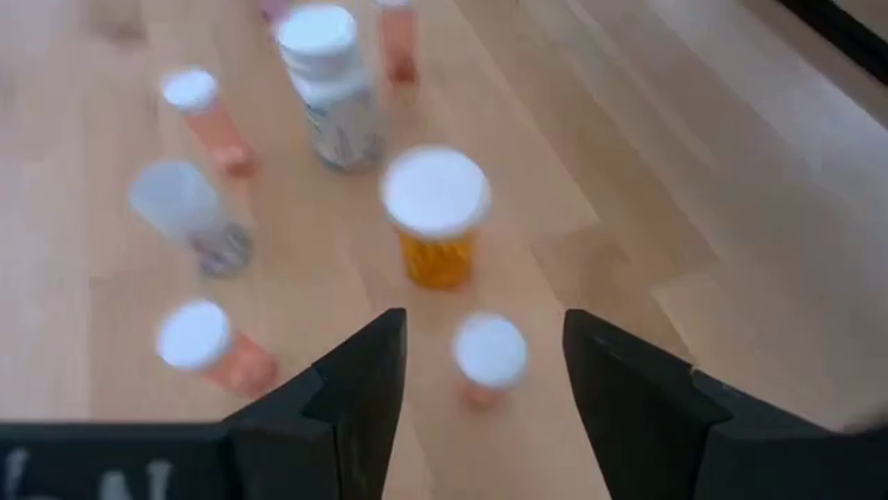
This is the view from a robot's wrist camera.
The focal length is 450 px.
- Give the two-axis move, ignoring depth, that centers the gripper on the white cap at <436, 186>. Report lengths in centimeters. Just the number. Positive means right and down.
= -1.3, -1.3
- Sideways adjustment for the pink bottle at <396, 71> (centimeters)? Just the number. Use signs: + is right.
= -4.2
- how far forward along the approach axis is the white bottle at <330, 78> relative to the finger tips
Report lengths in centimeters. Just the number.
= 14.6
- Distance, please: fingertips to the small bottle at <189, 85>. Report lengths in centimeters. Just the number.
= 21.5
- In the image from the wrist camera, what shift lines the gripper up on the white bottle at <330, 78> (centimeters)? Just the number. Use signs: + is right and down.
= -6.6, -5.7
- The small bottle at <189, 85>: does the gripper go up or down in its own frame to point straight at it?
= up
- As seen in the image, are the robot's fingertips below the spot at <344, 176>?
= yes
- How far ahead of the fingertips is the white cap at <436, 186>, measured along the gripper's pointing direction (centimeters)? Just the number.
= 9.7
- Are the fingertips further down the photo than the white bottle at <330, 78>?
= yes
